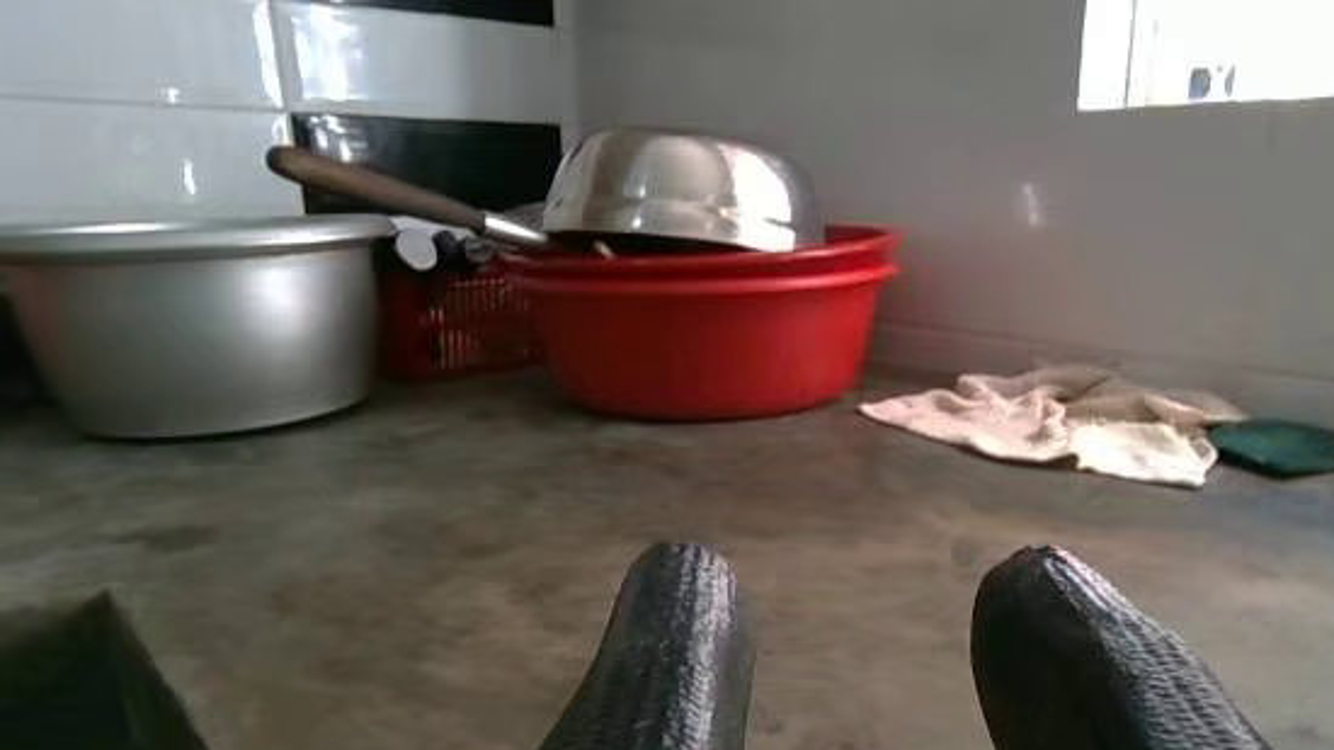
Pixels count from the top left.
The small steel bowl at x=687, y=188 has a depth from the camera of 24.3 inches.
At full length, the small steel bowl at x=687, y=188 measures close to 6.8 inches.
